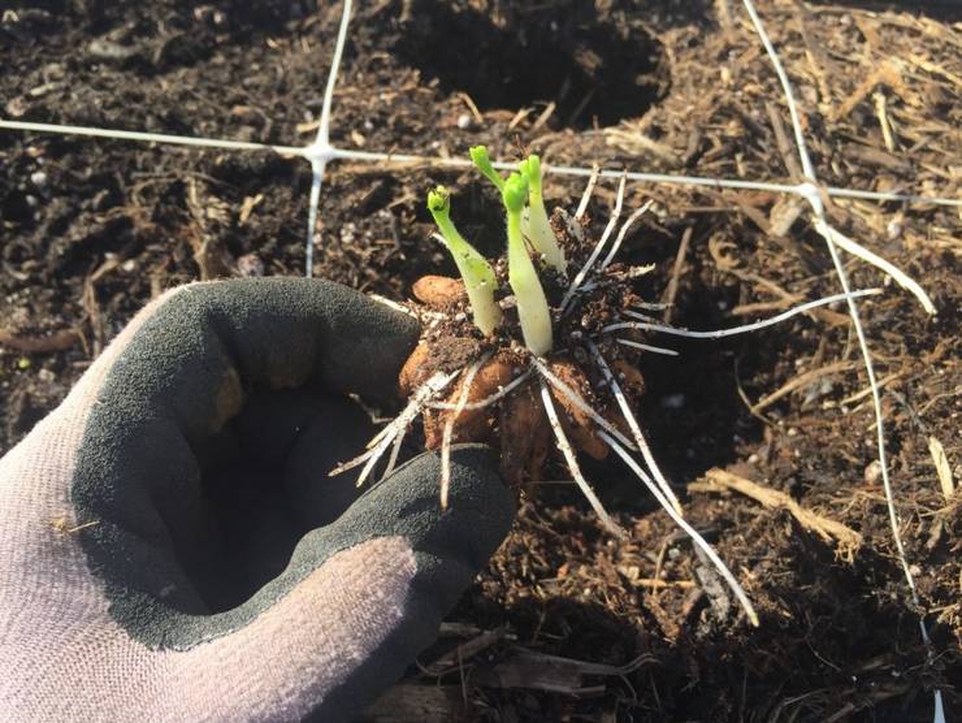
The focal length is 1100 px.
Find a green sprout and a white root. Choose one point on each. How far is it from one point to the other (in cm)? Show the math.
Green sprout: at (525, 273), depth ≈ 23.0 cm
White root: at (739, 328), depth ≈ 26.7 cm
Offset across the image ≈ 5.4 cm
Depth offset = 26.7 − 23.0 = 3.7 cm
Straight-line distance = √(offset across the image² + depth offset²) = √(5.4² + 3.7²) = 6.5 cm
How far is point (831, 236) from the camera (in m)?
0.324
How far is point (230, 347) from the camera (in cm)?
26.0
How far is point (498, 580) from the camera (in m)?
0.288
